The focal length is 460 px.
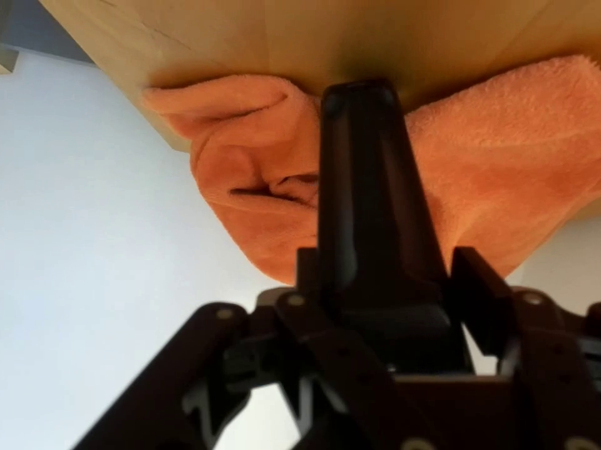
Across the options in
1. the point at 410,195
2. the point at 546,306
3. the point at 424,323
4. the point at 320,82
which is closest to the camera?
the point at 546,306

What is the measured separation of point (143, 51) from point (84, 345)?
0.472 metres

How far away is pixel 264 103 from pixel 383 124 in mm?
135

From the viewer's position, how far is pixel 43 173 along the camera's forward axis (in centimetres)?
62.2

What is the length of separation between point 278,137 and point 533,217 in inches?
7.20

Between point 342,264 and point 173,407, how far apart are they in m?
0.084

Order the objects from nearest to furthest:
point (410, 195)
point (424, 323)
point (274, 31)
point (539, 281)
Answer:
point (424, 323)
point (410, 195)
point (274, 31)
point (539, 281)

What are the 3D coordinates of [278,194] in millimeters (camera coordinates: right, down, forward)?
(-19, -26, 384)

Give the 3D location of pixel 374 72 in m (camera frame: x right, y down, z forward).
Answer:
(0.045, -0.093, 0.281)

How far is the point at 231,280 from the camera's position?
64.8 centimetres

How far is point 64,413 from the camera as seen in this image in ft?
2.116

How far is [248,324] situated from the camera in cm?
11.8

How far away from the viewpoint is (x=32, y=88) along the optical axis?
614 millimetres

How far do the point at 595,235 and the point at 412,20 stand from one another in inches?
15.08

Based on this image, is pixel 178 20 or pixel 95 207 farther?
pixel 95 207

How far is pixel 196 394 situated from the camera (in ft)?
0.300

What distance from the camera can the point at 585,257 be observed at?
19.47 inches

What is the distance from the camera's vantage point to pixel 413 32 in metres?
0.232

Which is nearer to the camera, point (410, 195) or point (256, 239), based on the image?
point (410, 195)

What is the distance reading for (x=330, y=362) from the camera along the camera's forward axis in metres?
0.091

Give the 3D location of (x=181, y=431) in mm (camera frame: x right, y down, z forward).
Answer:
(-21, 37, 81)

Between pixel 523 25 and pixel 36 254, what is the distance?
2.092ft

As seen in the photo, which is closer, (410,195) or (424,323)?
(424,323)
